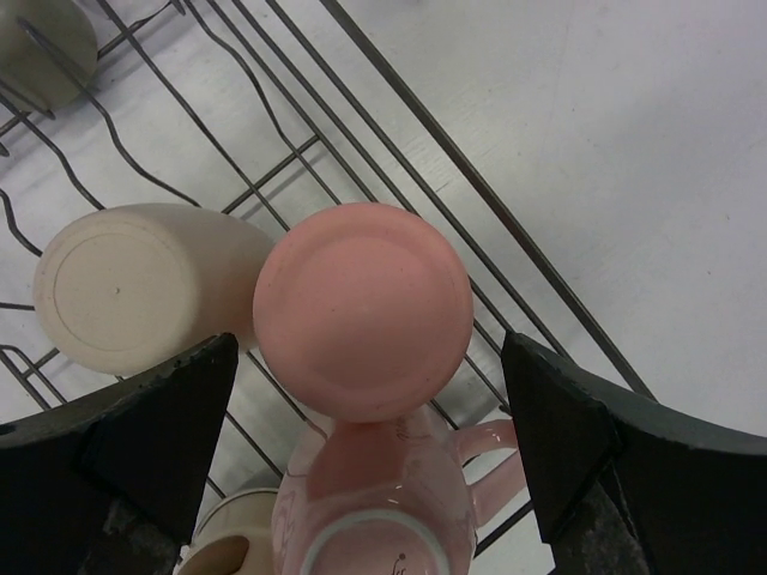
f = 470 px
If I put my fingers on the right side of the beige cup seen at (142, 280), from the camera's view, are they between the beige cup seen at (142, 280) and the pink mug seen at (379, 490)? Yes
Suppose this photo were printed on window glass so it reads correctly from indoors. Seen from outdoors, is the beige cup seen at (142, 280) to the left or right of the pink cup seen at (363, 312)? Right
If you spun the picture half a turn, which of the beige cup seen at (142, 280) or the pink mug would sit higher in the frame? The pink mug
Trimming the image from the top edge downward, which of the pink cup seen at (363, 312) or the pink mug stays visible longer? The pink mug
